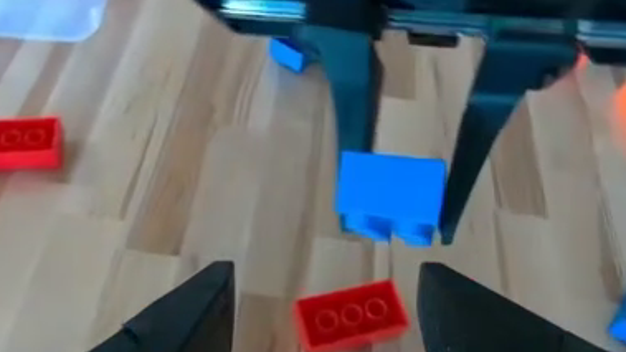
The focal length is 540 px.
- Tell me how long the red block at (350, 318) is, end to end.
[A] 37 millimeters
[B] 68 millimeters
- B
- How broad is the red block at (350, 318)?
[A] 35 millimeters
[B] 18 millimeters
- A
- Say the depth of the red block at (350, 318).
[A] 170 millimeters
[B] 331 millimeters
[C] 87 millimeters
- B
